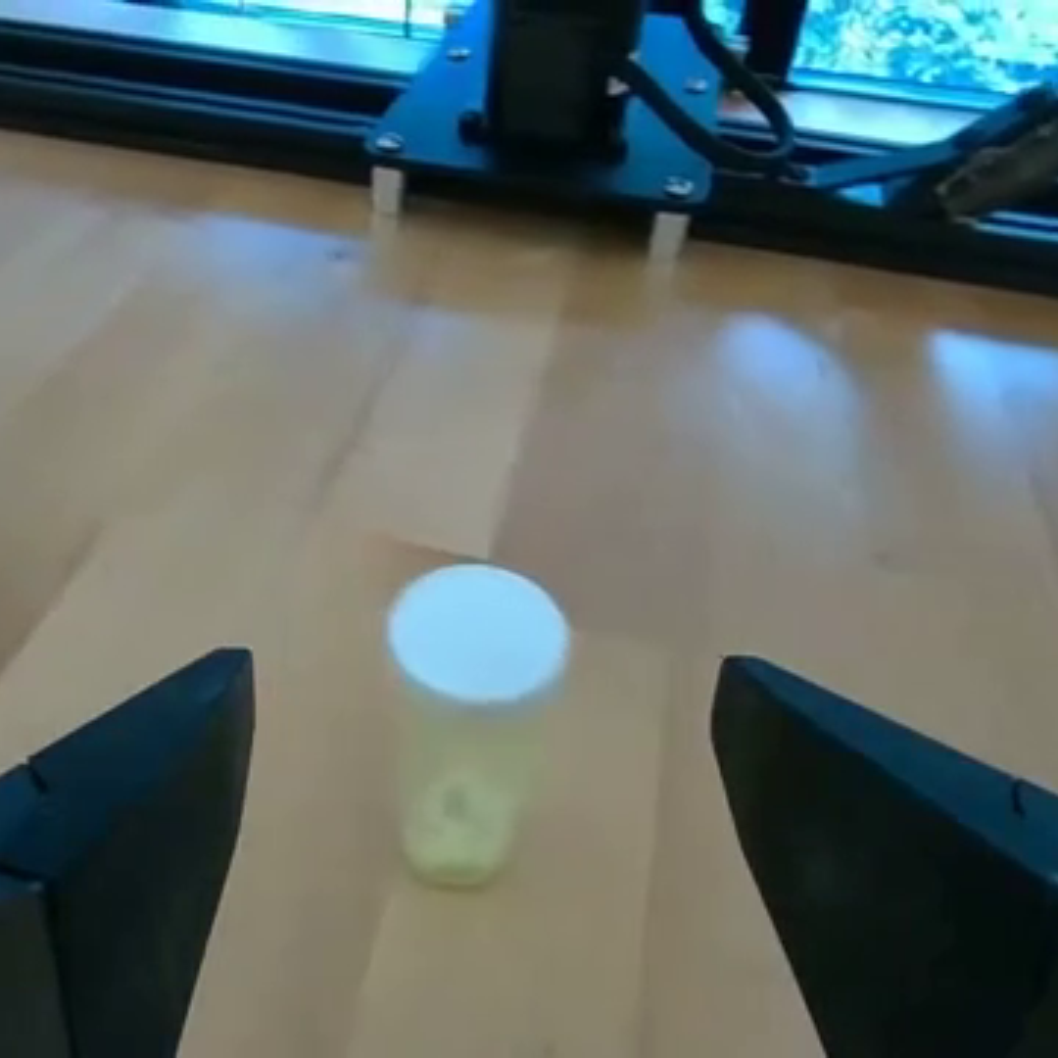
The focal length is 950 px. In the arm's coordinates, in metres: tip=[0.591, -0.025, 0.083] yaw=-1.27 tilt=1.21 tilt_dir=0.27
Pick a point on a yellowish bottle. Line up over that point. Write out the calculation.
Yellowish bottle: pixel (474, 621)
Where the gripper would land: (434, 999)
Error right in the picture: about 0.001 m
Error up in the picture: about 0.028 m
Picture right, in the arm's axes = (cos(yaw), sin(yaw)) = (cos(-1.27), sin(-1.27)) = (0.296, -0.955)
Picture up, in the arm's axes = (-sin(yaw), cos(yaw)) = (0.955, 0.296)
Move = error right * picture right + error up * picture up = 0.001 * (0.296, -0.955) + 0.028 * (0.955, 0.296) = (0.027, 0.007) m
Target = tip + move = (0.591, -0.025) + (0.027, 0.007) = (0.618, -0.018) m
Distance to move = sqrt(0.027^2 + 0.007^2) = 0.028 m
Lined up to begin with (within 0.02 m)? 0.028 >= 0.02, so no
